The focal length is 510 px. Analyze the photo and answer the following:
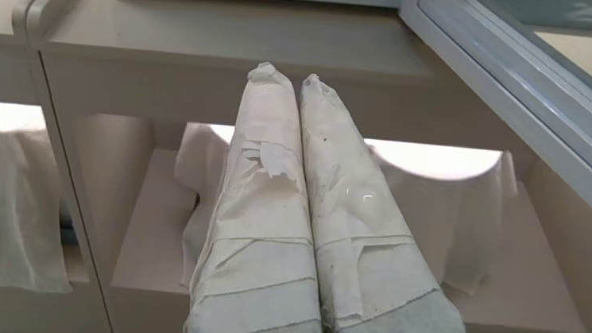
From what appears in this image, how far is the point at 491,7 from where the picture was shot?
0.514 metres

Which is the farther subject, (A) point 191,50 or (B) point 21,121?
(B) point 21,121

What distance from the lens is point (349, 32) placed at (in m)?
0.594

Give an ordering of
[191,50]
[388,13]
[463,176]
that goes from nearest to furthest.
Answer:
[191,50]
[388,13]
[463,176]

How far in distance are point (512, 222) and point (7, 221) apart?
0.958 metres

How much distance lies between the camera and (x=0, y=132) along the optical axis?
31.50 inches

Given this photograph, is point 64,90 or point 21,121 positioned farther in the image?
point 21,121

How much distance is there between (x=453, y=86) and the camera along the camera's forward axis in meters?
0.560

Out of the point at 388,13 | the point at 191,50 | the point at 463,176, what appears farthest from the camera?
the point at 463,176

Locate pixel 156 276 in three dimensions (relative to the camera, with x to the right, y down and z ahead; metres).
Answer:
(-0.249, 0.195, 0.911)

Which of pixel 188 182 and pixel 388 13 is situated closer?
pixel 388 13

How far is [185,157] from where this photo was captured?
904mm

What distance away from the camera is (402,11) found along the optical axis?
0.578m

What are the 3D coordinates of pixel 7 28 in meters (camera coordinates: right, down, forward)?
(-0.314, -0.150, 0.524)

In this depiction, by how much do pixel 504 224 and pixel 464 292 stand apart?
7.94 inches

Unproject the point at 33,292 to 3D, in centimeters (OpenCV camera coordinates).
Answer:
(-47.2, 22.6, 90.2)

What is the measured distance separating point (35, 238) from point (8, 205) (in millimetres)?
72

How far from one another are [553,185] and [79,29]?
92.4cm

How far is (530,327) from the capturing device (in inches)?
37.37

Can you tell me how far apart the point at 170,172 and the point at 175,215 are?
0.366 feet

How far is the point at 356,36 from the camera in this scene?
0.590 m

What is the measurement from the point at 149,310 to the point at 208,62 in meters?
0.573

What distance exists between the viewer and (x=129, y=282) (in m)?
0.896
